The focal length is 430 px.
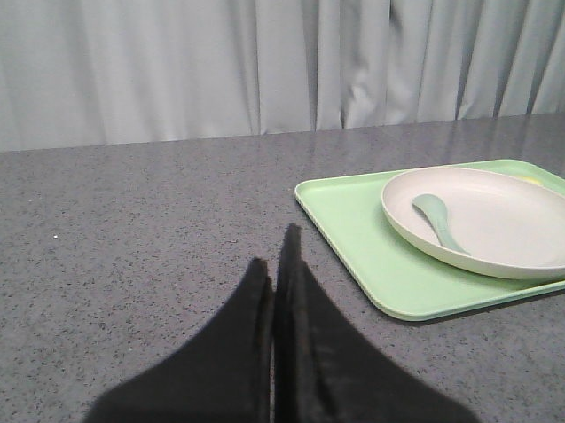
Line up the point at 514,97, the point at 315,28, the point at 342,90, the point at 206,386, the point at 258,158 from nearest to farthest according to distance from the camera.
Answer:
the point at 206,386
the point at 258,158
the point at 315,28
the point at 342,90
the point at 514,97

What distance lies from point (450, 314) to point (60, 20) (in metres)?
0.635

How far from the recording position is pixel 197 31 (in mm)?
681

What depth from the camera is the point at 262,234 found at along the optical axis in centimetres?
48.4

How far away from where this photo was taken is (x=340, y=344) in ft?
0.256

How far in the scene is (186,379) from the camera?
64 mm

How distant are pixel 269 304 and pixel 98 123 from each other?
0.687 metres

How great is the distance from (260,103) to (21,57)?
36.6 cm

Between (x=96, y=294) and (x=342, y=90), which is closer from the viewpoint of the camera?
(x=96, y=294)

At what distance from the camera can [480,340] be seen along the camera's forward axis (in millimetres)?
354

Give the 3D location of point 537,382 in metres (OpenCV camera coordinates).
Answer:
(0.183, 0.122, 0.319)

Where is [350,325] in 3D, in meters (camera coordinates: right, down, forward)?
(0.013, 0.022, 0.086)

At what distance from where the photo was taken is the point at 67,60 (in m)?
0.647

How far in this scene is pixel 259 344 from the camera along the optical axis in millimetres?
83

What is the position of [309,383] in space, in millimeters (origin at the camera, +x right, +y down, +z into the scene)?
(4, 27, 71)

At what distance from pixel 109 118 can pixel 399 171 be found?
468 millimetres

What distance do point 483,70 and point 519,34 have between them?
0.099m

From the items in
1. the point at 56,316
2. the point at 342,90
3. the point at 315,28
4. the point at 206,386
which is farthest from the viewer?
the point at 342,90

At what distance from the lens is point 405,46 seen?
79.8 cm

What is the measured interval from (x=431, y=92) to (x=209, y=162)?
0.485 m

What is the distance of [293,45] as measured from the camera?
0.726 metres

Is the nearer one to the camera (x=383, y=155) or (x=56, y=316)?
(x=56, y=316)

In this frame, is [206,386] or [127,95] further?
[127,95]
